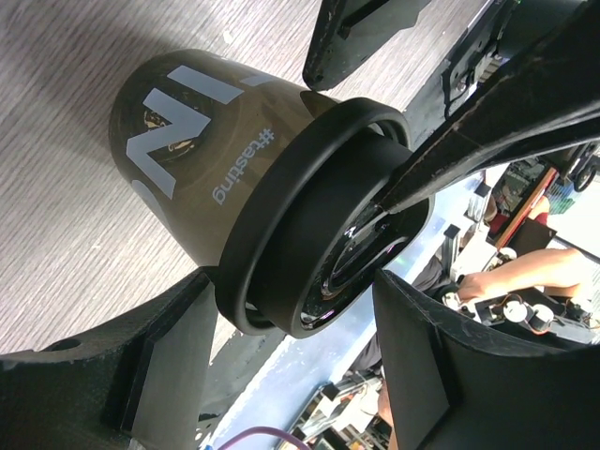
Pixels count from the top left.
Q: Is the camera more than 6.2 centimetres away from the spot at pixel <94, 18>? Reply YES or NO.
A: YES.
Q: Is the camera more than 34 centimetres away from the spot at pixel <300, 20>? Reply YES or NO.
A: NO.
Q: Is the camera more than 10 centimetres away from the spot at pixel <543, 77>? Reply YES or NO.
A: NO.
